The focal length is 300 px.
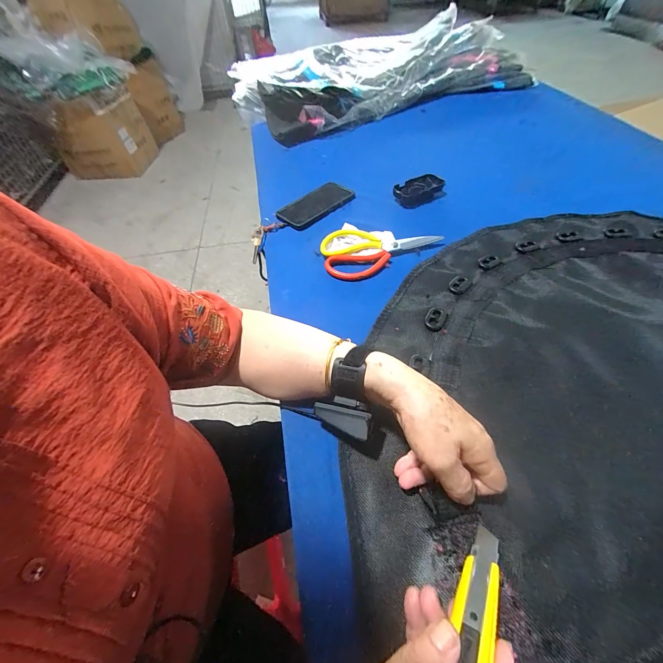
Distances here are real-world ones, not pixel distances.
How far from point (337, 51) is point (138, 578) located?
1.526 metres

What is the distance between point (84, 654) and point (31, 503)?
0.308 ft

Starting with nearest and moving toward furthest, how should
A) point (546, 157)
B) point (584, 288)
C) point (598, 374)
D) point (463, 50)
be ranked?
1. point (598, 374)
2. point (584, 288)
3. point (546, 157)
4. point (463, 50)

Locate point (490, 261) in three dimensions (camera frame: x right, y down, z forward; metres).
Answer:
(0.267, -0.117, 0.497)

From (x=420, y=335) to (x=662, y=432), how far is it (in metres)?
0.264

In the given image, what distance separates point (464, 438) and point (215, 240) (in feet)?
6.135

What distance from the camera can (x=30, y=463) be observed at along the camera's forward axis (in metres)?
0.180

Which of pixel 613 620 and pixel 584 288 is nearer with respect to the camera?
pixel 613 620

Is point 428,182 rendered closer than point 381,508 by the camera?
No

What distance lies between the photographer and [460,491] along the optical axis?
0.254m

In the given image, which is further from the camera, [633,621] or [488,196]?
[488,196]

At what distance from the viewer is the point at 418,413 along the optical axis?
25.5 cm

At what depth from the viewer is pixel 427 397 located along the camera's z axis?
262 mm

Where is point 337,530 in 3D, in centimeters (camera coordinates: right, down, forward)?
(0.5, 19.1, 28.6)

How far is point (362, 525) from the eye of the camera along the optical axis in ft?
0.940

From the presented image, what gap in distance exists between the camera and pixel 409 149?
93.1cm

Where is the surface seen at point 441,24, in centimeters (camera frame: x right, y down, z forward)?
(45.1, -125.4, 121.5)

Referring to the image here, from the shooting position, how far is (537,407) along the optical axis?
1.112ft

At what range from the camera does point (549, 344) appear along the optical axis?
15.30 inches

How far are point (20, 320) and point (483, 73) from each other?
1376mm

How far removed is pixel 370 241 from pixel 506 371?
0.302m

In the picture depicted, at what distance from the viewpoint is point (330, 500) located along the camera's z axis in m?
0.302

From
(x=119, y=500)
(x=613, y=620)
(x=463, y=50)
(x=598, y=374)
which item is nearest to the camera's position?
(x=119, y=500)
